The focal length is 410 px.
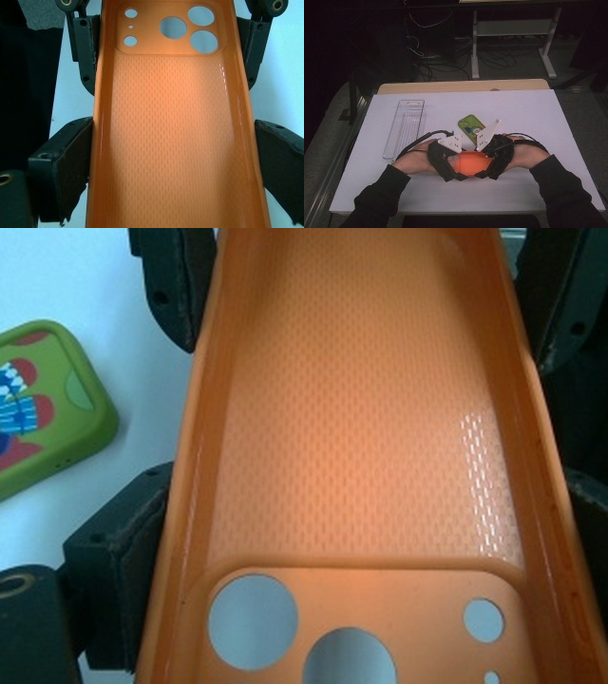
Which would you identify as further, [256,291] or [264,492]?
[256,291]

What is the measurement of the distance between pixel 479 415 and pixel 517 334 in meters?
0.018

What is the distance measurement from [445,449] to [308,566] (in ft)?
0.124

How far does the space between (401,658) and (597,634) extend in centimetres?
3.0

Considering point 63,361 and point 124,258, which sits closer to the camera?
point 63,361

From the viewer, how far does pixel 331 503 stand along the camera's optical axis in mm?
79

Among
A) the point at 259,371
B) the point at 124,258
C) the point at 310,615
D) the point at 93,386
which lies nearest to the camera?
the point at 310,615

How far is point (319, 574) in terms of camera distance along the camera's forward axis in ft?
0.237

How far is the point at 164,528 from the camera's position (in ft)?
0.234

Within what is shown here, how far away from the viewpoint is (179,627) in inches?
2.69

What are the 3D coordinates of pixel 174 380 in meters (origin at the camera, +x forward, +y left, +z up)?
(0.203, 0.063, 0.036)

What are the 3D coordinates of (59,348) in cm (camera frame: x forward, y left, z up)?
(19.7, 11.4, 5.0)

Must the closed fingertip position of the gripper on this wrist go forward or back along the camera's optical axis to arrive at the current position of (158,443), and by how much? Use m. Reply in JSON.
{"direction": "forward", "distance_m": 0.076}

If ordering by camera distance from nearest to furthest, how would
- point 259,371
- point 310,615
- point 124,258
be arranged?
point 310,615
point 259,371
point 124,258

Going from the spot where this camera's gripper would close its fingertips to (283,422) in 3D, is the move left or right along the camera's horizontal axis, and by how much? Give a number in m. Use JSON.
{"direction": "left", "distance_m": 0.019}

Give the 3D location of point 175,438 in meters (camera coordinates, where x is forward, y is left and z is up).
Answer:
(0.190, 0.058, 0.008)

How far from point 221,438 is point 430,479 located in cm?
4.3

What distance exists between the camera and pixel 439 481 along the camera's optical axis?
0.270 feet

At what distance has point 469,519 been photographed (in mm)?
79

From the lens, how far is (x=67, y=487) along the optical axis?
180mm

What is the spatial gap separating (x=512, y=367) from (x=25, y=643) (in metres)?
0.095

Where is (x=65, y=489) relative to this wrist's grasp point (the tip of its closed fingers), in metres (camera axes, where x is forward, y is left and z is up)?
(0.067, 0.116, -0.007)

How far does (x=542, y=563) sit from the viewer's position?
0.072 meters

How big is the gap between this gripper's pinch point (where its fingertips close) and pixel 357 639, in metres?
0.075

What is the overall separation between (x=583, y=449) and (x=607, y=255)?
0.250 m

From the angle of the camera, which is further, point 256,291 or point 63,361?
point 63,361

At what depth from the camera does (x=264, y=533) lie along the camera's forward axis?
0.252 feet
